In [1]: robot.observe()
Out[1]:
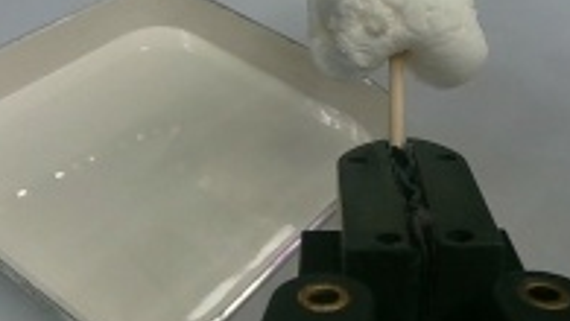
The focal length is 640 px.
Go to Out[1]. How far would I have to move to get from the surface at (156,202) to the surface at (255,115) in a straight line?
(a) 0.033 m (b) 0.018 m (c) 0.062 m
c
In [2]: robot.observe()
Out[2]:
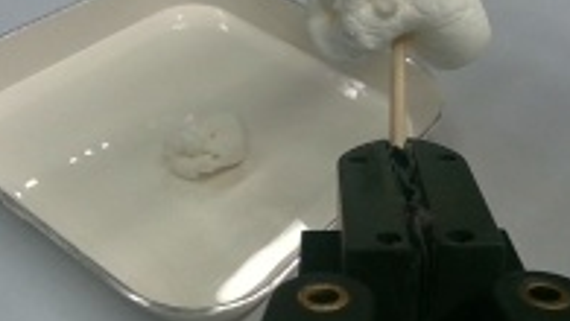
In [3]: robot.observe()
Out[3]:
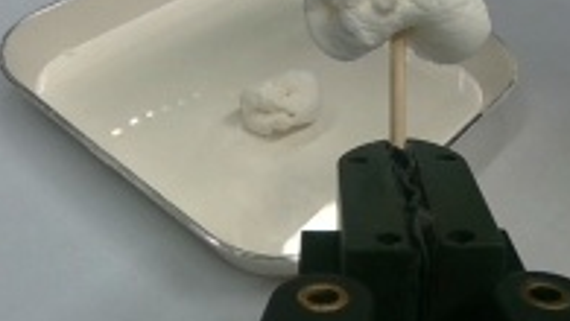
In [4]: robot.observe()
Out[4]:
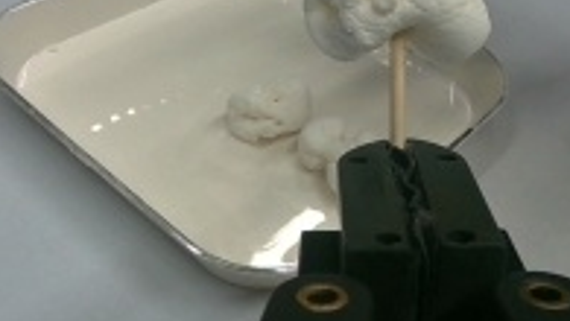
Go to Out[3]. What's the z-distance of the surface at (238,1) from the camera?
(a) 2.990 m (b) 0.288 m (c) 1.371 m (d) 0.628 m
b
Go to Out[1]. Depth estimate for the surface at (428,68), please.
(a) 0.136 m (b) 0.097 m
a
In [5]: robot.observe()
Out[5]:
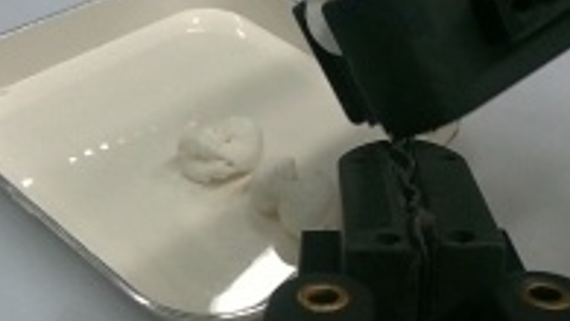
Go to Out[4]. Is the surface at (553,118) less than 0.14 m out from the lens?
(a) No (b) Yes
a
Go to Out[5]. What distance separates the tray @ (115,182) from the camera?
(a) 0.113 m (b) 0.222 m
b
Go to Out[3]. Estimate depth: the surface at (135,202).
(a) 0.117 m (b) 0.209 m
b
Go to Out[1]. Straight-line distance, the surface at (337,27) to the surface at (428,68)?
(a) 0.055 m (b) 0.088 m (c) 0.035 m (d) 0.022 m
d
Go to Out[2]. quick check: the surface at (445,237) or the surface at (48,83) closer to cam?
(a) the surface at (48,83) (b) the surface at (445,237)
b
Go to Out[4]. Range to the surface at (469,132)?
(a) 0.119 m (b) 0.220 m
b
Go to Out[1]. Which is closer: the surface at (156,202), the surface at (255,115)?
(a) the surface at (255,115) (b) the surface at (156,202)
b
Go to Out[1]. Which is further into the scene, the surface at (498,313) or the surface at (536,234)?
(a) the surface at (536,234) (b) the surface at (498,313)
a
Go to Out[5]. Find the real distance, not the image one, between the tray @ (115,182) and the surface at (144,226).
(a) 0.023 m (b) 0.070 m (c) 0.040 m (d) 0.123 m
a
